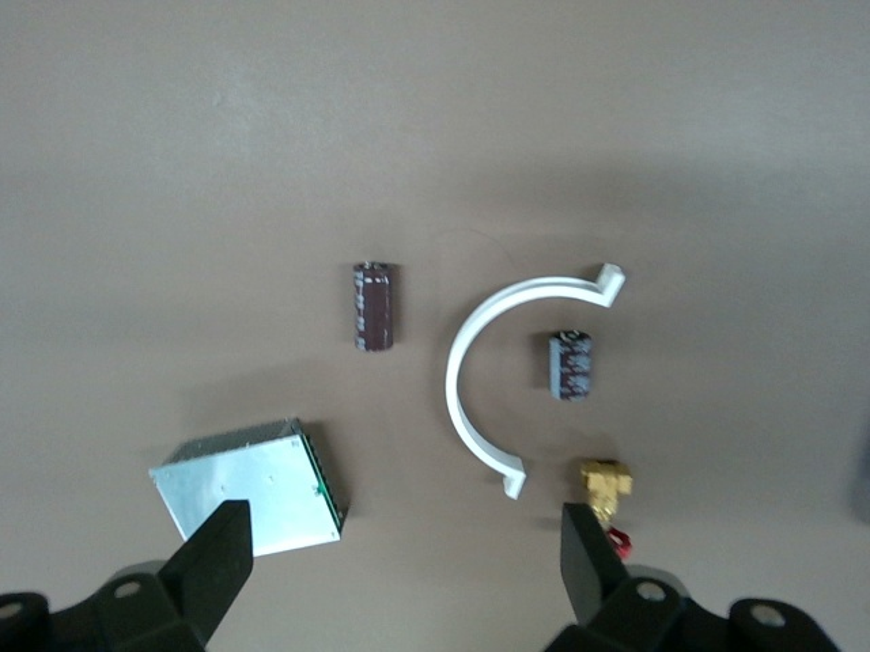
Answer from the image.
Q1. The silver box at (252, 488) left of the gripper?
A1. Yes.

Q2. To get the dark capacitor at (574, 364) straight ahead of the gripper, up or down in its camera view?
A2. Up.

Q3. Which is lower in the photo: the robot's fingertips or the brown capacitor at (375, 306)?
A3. The robot's fingertips.

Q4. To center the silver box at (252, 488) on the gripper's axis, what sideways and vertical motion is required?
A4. Left by 13.8 centimetres, down by 8.3 centimetres.

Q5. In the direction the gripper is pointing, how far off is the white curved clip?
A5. 23.6 centimetres.

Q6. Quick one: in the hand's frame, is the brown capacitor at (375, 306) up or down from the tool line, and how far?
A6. Up by 6.1 centimetres.

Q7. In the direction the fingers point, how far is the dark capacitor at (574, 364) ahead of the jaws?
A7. 22.3 centimetres.

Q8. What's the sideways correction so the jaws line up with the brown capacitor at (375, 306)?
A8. Left by 3.6 centimetres.

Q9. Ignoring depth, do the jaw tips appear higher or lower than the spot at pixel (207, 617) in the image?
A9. Higher.

